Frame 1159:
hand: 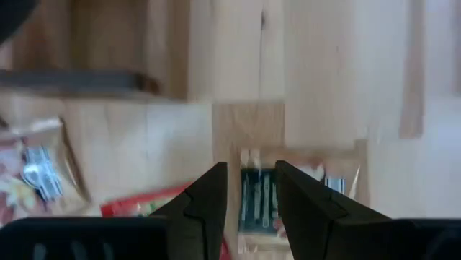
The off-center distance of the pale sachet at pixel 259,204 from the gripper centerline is 0.7 centimetres to the right.
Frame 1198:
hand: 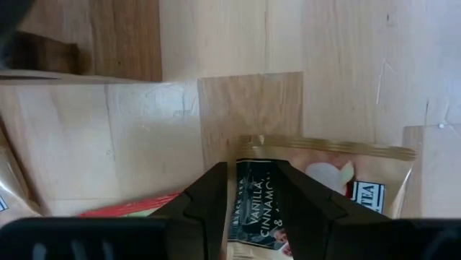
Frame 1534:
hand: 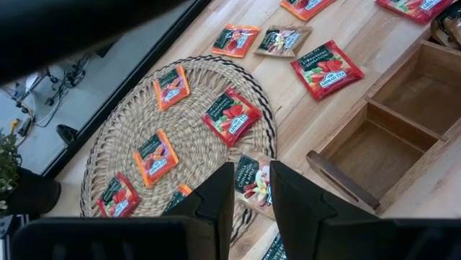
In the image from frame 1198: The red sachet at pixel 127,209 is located 5.8 centimetres from the end effector's fingertips.
